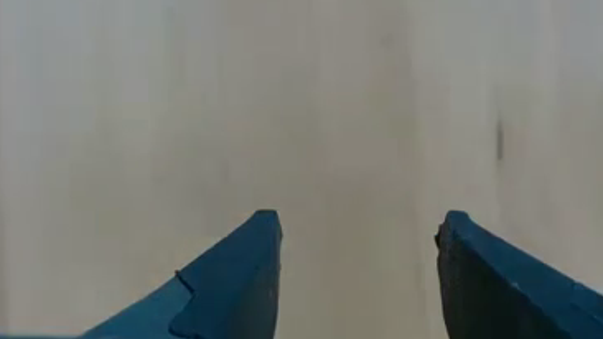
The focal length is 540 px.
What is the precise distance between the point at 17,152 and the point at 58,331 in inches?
3.05

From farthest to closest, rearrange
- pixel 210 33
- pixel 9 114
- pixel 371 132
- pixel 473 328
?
pixel 371 132, pixel 210 33, pixel 9 114, pixel 473 328

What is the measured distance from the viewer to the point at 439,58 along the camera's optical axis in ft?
0.90

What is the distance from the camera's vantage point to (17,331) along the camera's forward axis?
0.737 ft

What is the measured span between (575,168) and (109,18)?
0.26 meters

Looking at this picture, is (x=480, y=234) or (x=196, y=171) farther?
(x=196, y=171)

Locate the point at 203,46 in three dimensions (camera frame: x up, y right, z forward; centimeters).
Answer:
(5.6, -4.5, 24.3)

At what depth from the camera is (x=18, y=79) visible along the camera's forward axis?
0.22 metres

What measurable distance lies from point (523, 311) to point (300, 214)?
0.19 metres

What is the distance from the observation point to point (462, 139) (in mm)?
279

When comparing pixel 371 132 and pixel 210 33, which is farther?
pixel 371 132

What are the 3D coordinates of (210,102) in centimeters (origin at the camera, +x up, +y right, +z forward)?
(3.1, -4.2, 24.5)

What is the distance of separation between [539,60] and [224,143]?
181mm

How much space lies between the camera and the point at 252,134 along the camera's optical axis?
25.0cm

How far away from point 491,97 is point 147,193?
0.601 feet

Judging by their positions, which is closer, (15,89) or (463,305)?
(463,305)

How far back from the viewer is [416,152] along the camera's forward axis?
0.27 metres

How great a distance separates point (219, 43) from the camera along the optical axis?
24.5cm

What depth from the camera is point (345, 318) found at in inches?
10.32

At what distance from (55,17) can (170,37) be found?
0.05 m

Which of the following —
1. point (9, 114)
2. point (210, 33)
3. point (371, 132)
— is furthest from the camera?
point (371, 132)

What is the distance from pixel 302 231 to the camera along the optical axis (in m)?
0.26

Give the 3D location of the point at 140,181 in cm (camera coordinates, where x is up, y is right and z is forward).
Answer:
(-0.5, -7.1, 23.7)
